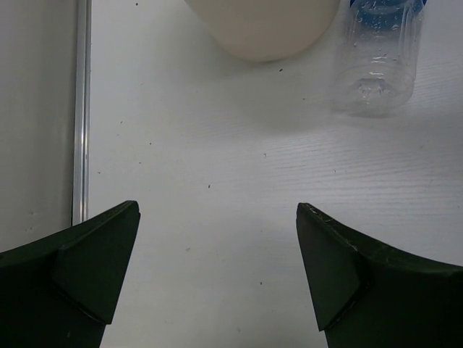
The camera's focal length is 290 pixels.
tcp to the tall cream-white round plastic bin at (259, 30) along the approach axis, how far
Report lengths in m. 0.196
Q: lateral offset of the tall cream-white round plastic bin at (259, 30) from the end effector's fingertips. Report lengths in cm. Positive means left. -3.6
